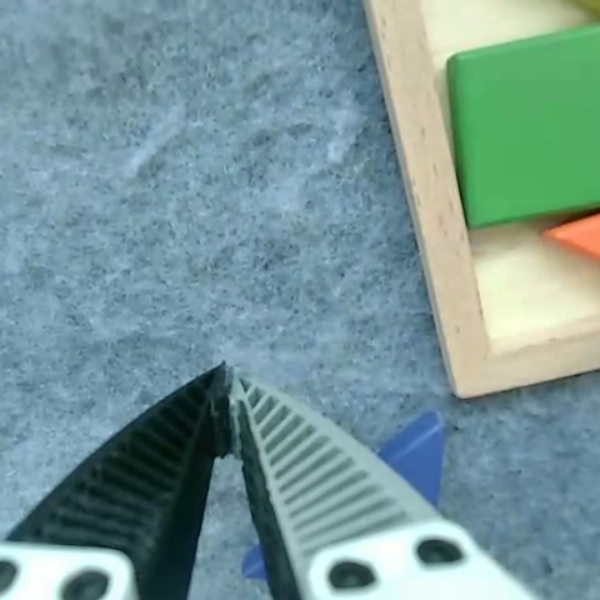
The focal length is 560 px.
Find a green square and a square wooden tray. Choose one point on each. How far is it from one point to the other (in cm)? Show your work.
Green square: at (545, 106), depth ≈ 11.3 cm
Square wooden tray: at (529, 311), depth ≈ 12.8 cm
Offset in the image plane ≈ 4.1 cm
Depth offset = 12.8 - 11.3 = 1.5 cm
Distance = √(offset in the image plane² + depth offset²) = √(4.1² + 1.5²) = 4.4 cm
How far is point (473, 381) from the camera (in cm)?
12.8
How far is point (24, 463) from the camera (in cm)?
15.1
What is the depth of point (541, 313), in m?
0.128
